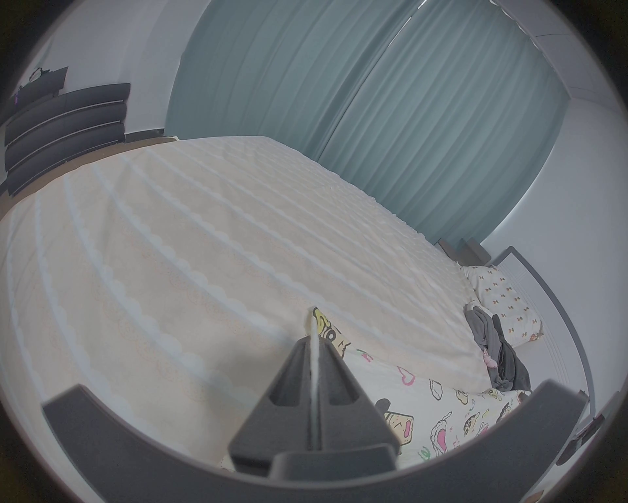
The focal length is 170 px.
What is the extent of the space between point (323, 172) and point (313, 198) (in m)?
0.414

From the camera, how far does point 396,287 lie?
384 mm

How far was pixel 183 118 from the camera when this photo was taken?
1.103 m

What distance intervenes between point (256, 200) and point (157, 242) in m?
0.222

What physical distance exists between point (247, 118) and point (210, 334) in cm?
151.2

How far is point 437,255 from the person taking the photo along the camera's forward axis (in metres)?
0.895

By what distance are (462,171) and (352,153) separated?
0.876m

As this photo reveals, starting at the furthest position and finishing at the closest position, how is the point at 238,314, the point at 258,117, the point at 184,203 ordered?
the point at 258,117 → the point at 184,203 → the point at 238,314

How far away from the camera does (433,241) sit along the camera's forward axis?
141.6cm

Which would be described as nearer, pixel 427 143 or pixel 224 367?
pixel 224 367

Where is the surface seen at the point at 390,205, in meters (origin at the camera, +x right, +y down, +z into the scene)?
(0.615, -0.367, 1.256)

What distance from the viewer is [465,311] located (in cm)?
51.7

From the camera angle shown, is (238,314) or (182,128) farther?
(182,128)

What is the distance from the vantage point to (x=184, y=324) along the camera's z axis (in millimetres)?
138

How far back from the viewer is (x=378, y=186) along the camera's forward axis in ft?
3.917

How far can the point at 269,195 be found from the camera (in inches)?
15.82

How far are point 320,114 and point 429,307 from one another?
1282 millimetres

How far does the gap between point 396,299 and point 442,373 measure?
18.9cm

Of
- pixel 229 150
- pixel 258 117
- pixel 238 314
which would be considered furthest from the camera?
pixel 258 117

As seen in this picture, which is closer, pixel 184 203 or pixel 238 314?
pixel 238 314

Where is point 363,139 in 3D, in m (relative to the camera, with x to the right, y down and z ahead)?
(0.351, -0.784, 1.028)

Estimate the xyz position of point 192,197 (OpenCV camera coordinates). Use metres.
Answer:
(-0.224, -0.100, 0.266)

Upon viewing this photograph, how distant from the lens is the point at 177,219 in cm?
21.8
